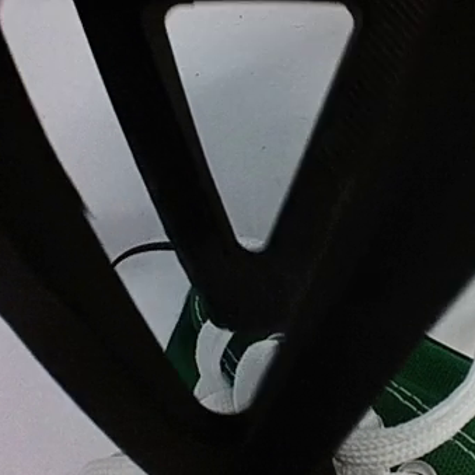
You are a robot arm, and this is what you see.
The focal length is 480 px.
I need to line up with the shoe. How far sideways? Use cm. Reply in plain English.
Seen from the wrist camera, the shoe is offset from the fingertips by 3.3 centimetres to the right.
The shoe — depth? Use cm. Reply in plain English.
The camera's distance to the shoe comes out to 8.5 centimetres.
